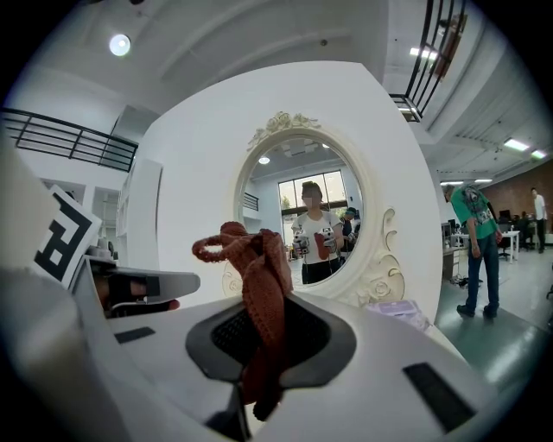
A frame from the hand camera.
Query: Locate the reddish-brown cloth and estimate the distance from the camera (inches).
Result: (261, 289), 3.2 inches
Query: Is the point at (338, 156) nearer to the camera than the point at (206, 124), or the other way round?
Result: The point at (338, 156)
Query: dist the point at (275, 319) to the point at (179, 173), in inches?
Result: Approx. 34.5 inches
